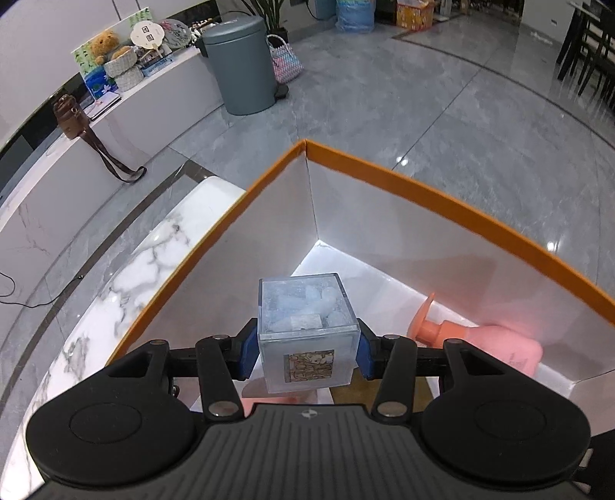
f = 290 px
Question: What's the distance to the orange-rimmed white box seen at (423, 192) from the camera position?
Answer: about 0.138 m

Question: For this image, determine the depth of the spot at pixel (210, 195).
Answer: about 0.289 m

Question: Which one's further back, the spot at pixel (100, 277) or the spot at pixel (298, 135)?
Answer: the spot at pixel (298, 135)

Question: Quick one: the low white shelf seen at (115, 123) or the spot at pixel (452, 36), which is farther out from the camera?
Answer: the spot at pixel (452, 36)

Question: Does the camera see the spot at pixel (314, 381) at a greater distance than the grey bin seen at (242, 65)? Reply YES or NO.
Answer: NO

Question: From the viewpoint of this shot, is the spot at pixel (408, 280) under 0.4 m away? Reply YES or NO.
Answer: YES

